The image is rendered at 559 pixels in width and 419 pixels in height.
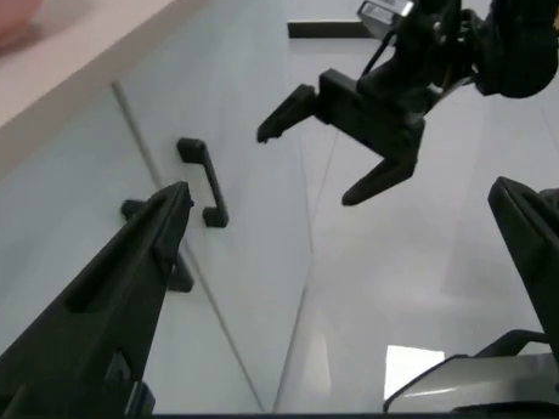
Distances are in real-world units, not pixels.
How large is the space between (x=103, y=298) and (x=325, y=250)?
992 mm

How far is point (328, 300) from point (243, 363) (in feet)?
1.450

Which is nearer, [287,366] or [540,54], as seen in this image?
[540,54]

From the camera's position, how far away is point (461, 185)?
1.199 metres

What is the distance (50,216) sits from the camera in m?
0.241

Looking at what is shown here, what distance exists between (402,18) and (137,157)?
255mm

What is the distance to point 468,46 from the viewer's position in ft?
1.268

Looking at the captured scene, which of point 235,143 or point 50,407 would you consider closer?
point 50,407

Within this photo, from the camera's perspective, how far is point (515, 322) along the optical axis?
861mm

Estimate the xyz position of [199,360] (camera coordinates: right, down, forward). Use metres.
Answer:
(-0.085, 0.162, 0.428)

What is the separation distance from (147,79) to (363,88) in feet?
0.605

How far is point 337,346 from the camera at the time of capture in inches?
34.13

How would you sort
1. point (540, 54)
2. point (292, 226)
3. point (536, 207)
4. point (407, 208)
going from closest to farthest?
point (536, 207) → point (540, 54) → point (292, 226) → point (407, 208)

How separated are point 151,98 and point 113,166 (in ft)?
0.217

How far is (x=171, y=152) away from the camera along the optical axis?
0.351 meters

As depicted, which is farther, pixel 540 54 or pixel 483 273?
pixel 483 273

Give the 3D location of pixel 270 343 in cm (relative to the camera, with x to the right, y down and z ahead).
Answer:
(-1.6, 22.8, 67.3)

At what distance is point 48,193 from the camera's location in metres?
0.239

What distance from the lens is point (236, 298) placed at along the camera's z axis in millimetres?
509

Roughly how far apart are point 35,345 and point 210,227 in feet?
1.164

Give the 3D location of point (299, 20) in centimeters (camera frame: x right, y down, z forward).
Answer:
(10.2, -97.0, 203.2)

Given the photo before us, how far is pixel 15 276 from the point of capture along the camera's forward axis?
0.733 feet

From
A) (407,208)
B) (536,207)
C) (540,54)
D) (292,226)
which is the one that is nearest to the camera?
(536,207)
